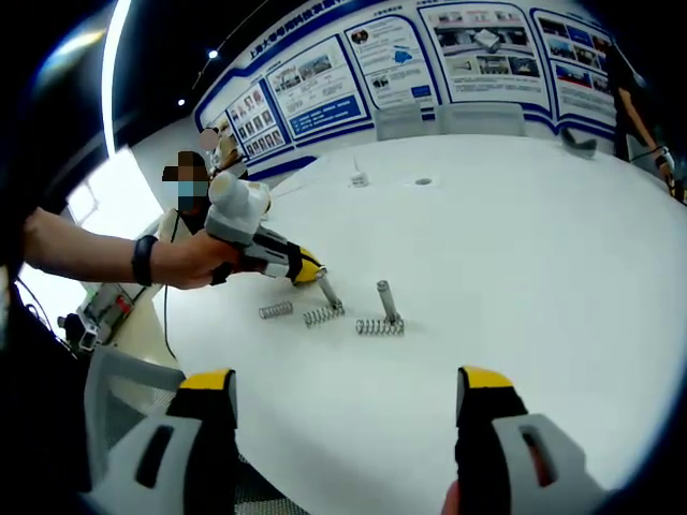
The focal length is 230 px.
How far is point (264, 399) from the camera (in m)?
0.208
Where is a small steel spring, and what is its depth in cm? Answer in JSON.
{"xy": [370, 326], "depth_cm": 24.1}
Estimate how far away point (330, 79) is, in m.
1.793
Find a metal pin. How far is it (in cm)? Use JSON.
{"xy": [382, 287], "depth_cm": 21.0}
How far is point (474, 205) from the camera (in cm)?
35.5
